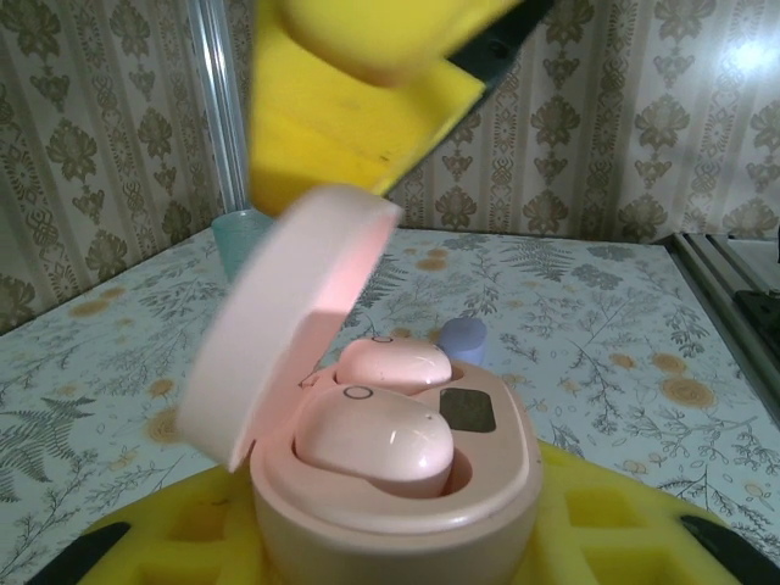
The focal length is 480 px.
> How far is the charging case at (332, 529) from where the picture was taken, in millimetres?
It's about 49 millimetres away.
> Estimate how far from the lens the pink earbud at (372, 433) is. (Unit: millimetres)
Estimated at 59 millimetres.
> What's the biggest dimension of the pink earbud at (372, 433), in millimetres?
About 21 millimetres, I think.
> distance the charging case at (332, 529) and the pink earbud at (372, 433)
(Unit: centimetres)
Close to 1.2 centimetres.
